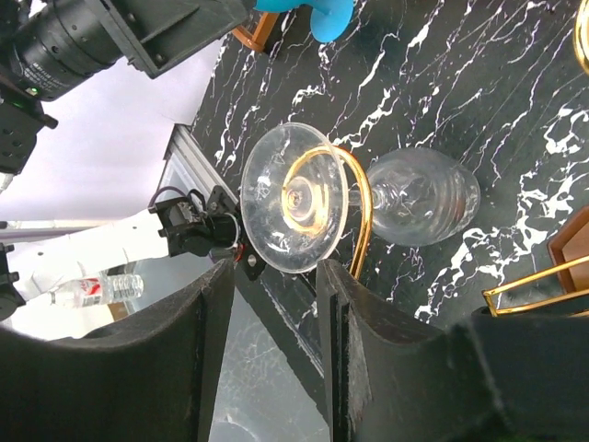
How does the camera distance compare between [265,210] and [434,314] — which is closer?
[265,210]

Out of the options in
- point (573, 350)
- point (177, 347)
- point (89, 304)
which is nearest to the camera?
point (573, 350)

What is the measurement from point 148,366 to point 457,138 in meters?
0.392

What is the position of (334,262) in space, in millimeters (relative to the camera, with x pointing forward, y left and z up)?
(135, -15, -14)

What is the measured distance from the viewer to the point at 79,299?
33.93 inches

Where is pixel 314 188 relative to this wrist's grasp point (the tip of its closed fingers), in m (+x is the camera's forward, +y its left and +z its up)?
(0.015, -0.017, 0.033)

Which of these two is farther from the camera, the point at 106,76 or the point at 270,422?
the point at 106,76

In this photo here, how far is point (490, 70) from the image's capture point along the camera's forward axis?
1.172 ft

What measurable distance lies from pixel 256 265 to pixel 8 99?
1.313 feet

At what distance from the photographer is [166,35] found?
0.262m

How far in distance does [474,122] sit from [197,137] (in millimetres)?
554

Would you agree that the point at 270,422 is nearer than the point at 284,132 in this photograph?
No

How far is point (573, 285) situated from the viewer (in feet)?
0.999

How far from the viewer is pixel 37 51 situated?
0.283 m

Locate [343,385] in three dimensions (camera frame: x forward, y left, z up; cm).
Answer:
(9.9, -1.3, -4.4)

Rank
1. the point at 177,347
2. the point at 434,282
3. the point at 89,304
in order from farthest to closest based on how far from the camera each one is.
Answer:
the point at 89,304 > the point at 434,282 > the point at 177,347

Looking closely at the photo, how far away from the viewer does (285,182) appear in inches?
6.86

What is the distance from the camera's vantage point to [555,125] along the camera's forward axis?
32.0 centimetres

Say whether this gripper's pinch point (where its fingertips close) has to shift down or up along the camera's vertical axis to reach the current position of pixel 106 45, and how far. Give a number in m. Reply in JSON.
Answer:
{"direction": "up", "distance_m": 0.160}

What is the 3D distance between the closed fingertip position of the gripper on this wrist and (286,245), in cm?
2.5

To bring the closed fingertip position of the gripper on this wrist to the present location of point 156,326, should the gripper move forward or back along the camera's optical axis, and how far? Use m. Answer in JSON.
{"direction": "back", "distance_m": 0.072}

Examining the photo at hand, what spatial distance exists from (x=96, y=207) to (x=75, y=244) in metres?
0.388

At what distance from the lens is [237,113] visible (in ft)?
2.135

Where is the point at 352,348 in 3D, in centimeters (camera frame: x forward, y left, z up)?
(8.7, -1.4, -3.0)

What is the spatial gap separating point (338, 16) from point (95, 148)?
0.549 meters

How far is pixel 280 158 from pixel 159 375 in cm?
12.2

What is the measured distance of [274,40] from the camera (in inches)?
22.75
